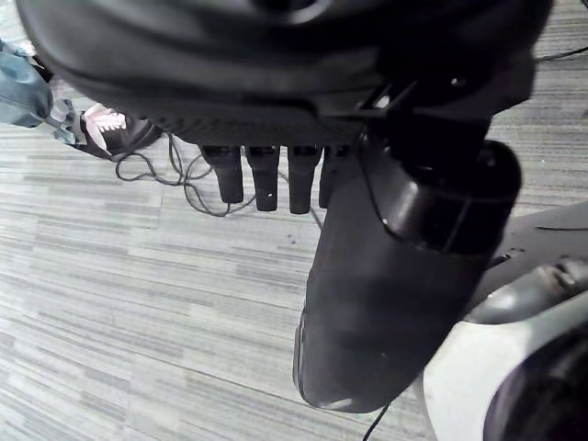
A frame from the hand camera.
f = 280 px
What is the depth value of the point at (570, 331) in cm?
Estimated at 6.1 centimetres.
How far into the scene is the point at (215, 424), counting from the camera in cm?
Approximately 65.9 centimetres.
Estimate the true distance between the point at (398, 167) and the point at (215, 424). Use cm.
Somewhere around 79.8 centimetres.
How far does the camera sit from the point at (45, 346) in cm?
Estimated at 83.1 centimetres.
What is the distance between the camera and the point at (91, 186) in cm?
I'd estimate 81.7 centimetres.
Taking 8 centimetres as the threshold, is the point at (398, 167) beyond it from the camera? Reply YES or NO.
NO
